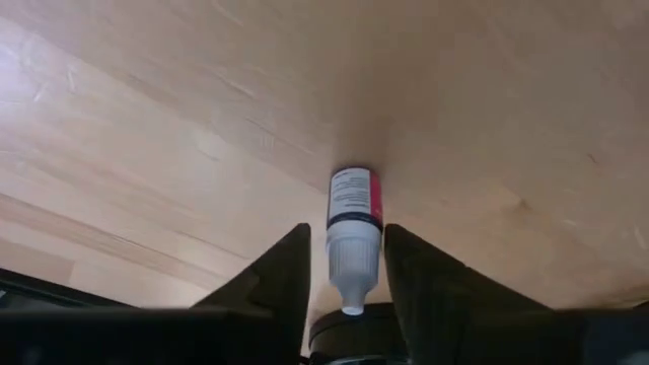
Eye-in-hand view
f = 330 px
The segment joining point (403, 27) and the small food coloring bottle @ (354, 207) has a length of 5.2 centimetres.
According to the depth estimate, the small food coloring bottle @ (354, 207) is 10.2 centimetres from the camera.
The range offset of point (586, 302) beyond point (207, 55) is 9.0 centimetres.
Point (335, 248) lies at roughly 9.9 centimetres from the camera.
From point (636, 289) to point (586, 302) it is 2.3 centimetres.
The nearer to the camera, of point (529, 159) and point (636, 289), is point (529, 159).
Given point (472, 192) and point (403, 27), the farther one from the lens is point (472, 192).
